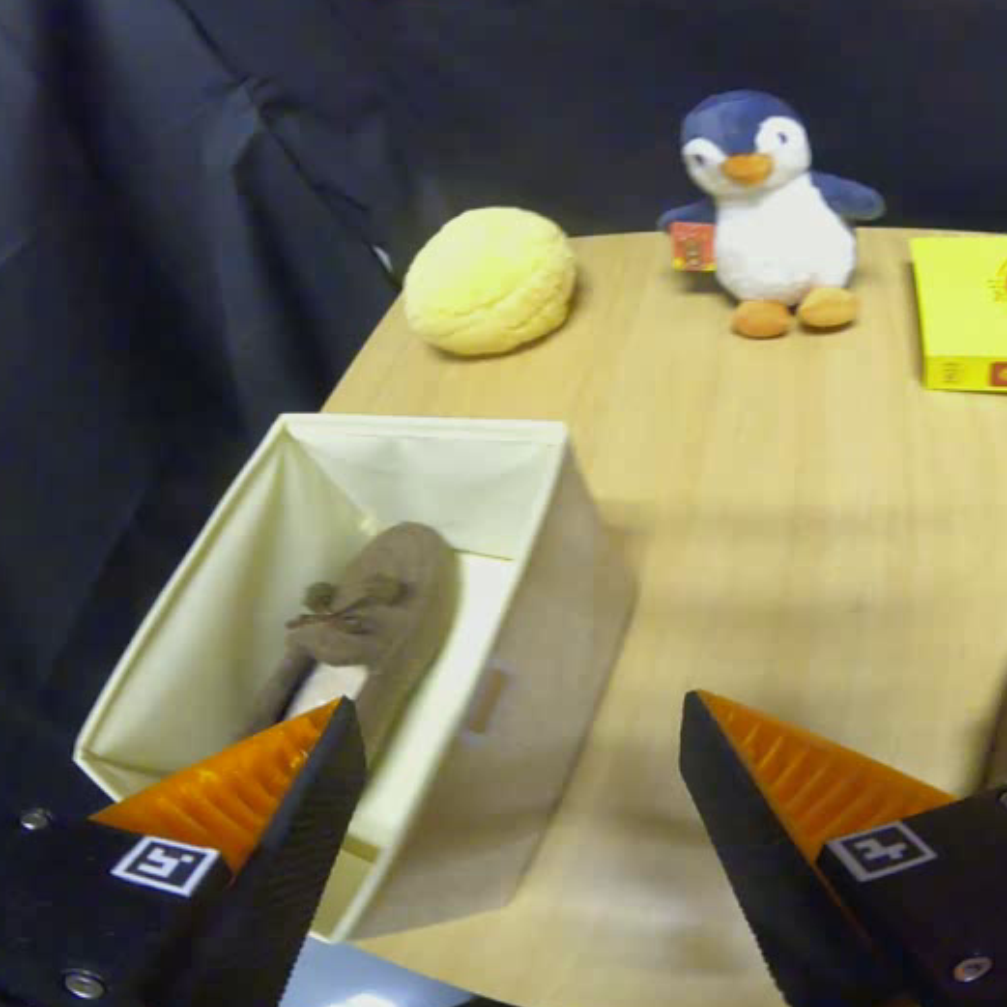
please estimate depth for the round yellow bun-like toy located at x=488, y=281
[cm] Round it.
52cm

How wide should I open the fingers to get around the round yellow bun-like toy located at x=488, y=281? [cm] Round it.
15cm

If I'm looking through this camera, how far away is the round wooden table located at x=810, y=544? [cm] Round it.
37cm

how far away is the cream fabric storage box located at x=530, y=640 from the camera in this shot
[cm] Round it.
24cm

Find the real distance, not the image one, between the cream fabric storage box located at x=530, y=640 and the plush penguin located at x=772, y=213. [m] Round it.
0.40m

